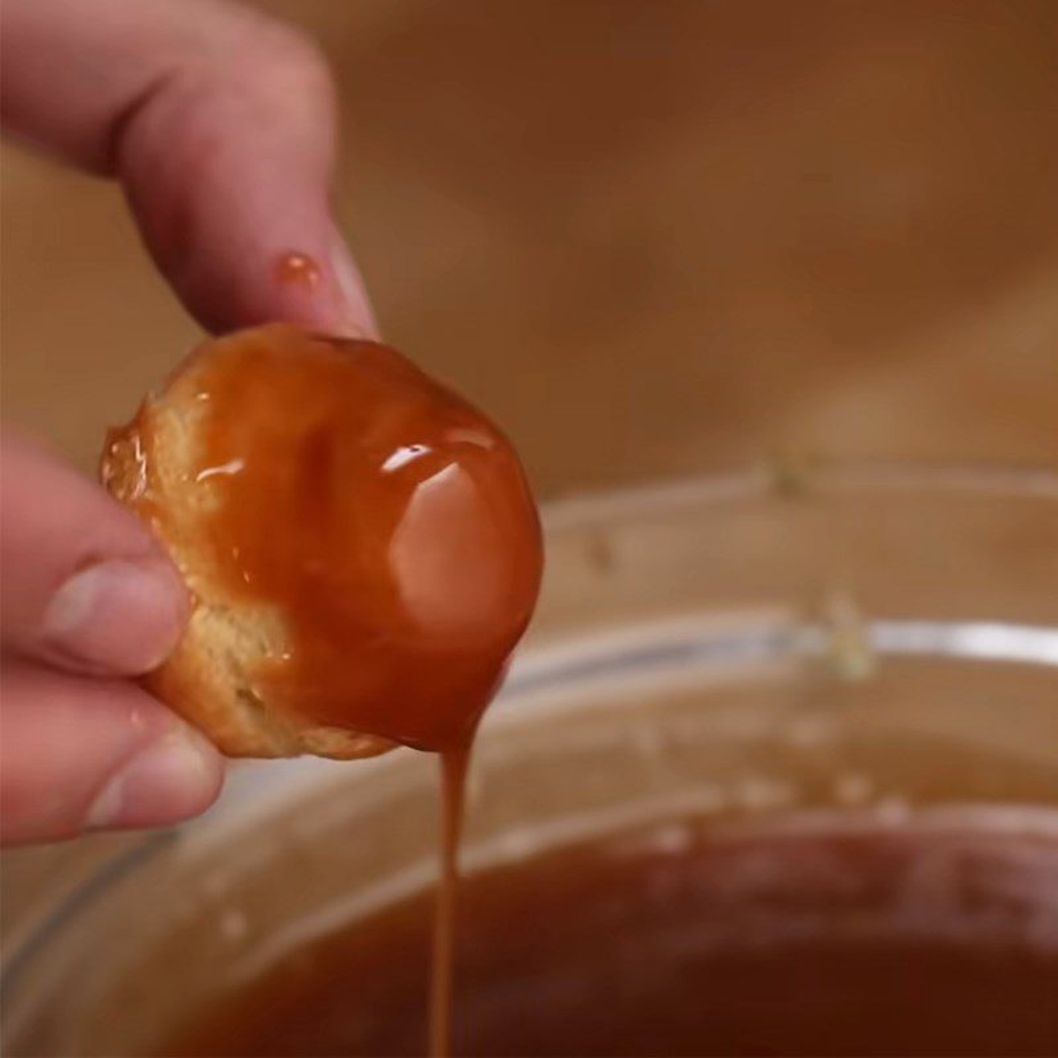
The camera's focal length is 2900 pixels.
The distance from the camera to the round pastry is ten inches.
